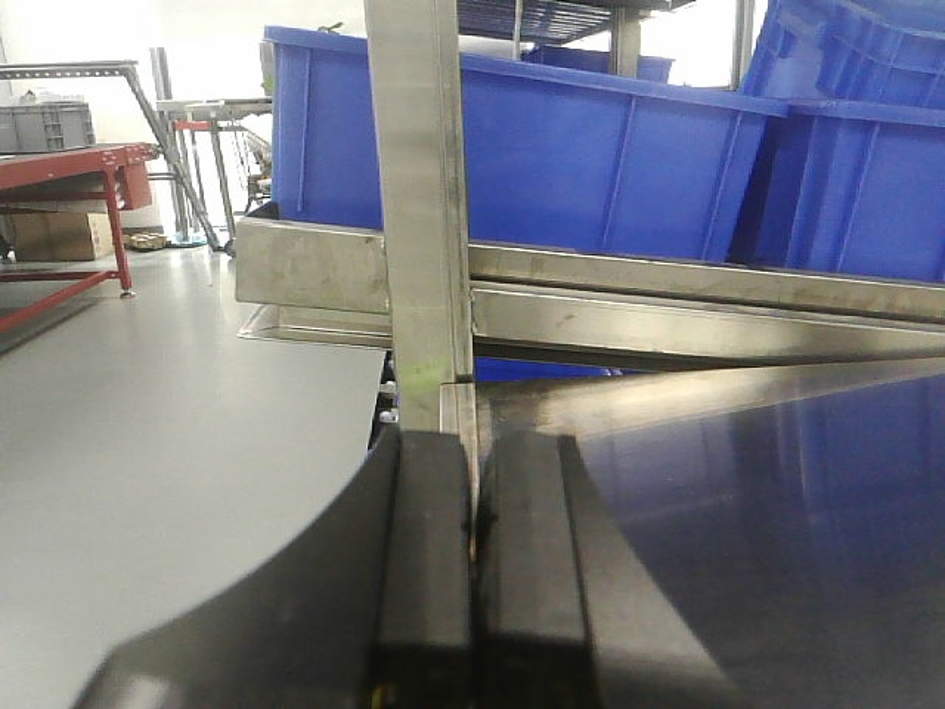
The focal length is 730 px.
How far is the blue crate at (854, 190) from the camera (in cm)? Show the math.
Real span ≈ 14.5 cm
Endpoints: (847, 271), (862, 102)
Span in the image = √((862 - 847)² + (271 - 102)²) = 170 px
Depth = focal length × real span / span in the image = 730 × 14.5 / 170 = 62.3 cm
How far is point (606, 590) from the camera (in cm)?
7.7
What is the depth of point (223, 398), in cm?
213.9
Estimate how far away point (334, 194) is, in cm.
67.0
